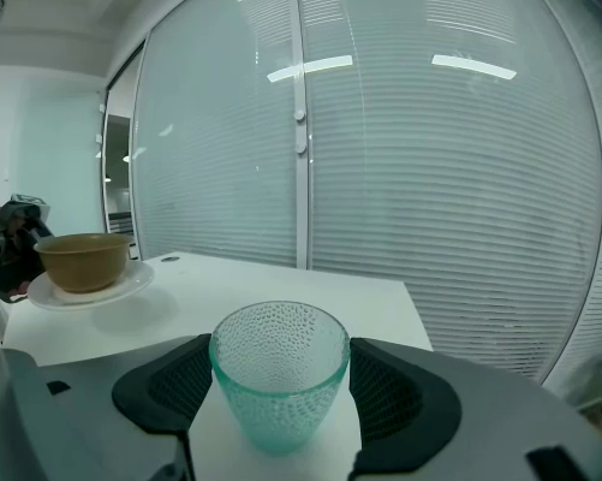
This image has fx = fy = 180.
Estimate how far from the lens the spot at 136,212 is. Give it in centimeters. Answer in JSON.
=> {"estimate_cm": 89.4}
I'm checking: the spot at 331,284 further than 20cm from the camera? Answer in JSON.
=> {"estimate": true}
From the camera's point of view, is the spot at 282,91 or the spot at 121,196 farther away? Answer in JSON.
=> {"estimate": "spot at 121,196"}
